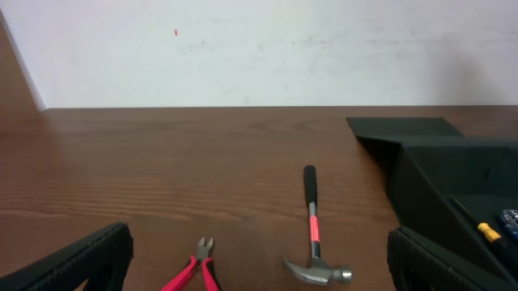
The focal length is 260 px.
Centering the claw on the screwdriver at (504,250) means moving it 243 millimeters right and 135 millimeters down.
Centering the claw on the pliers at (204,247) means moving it 59 millimeters left and 147 millimeters down.
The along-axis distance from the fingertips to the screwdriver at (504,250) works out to 117 millimeters.
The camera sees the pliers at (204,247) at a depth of 278 millimeters.
